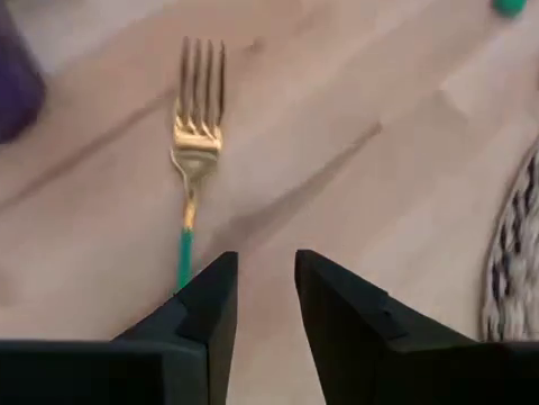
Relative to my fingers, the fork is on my left.
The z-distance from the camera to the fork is 0.19 m.
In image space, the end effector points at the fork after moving up.
